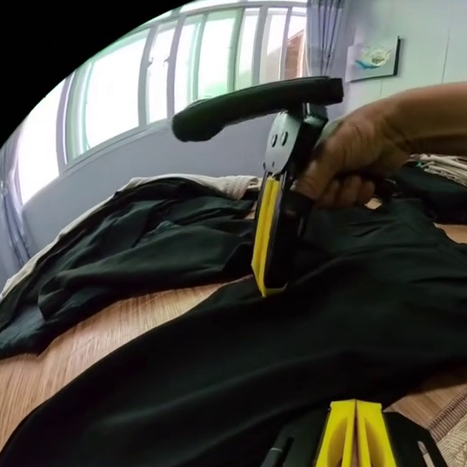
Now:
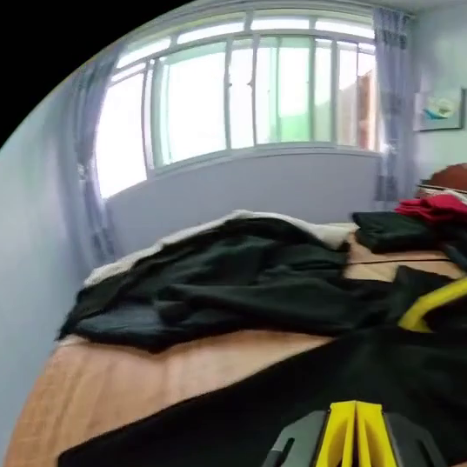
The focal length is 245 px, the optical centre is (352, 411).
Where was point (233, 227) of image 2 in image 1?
[123, 197]
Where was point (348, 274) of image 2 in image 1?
[246, 218]
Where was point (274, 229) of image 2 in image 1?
[166, 188]
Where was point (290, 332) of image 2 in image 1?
[158, 291]
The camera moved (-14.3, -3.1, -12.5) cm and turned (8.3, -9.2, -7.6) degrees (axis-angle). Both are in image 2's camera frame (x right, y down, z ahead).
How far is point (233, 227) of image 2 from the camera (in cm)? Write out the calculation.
In image 1: (123, 197)
Lens distortion: too large to triangulate
Depth by eye ≈ 77.3 cm
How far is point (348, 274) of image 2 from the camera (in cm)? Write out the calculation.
In image 1: (246, 218)
Lens distortion: too large to triangulate
Depth by eye ≈ 87.4 cm
